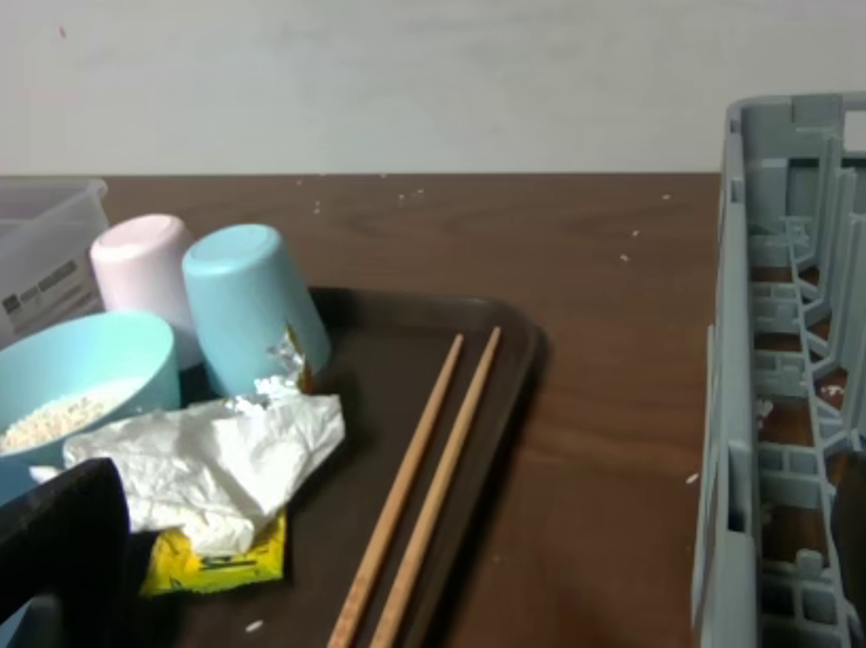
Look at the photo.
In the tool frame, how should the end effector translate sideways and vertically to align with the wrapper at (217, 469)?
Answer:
12.0 centimetres to the left, 13.8 centimetres down
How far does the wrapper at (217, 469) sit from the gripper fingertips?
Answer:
24.7 centimetres
